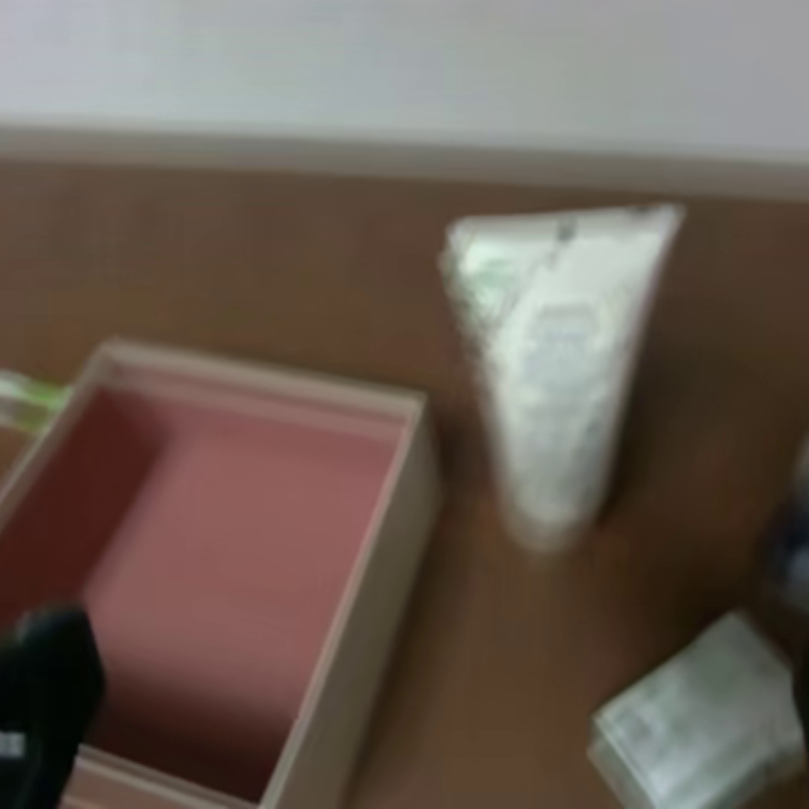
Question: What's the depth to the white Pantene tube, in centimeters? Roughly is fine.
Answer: Maybe 26 cm.

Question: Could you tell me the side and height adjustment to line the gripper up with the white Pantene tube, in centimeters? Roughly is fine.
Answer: Shift it 4 cm right and 1 cm up.

